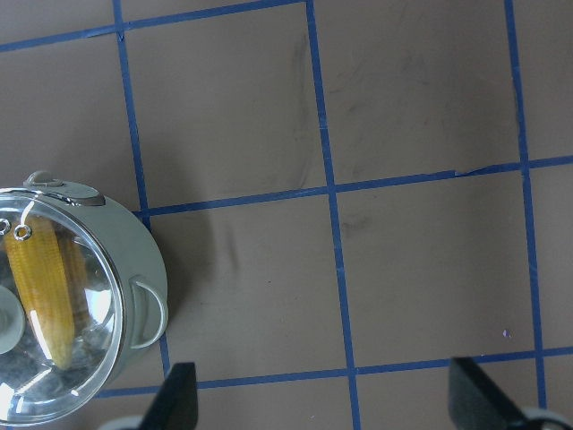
Query: sideways move needed to align with the corn @ (34, 257), in m? No need to be exact.
Result: left 0.30
Query: In the direction the gripper is pointing, how far off is the pot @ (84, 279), in m? No need to be exact. Leave out the unit.
Result: 0.31
Query: The corn @ (34, 257) — how far ahead of the fingertips along the approach axis, in m? No need to be exact. Leave out the unit.
Result: 0.30
Query: do i go right to grab the pot?
Result: nope
